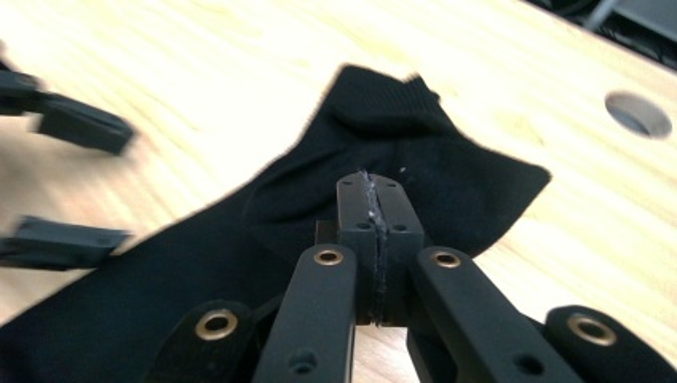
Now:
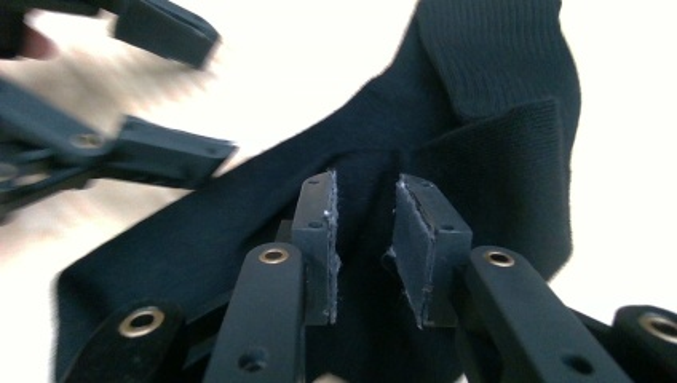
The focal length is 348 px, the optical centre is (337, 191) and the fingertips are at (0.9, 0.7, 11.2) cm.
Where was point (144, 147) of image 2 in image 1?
[38, 242]
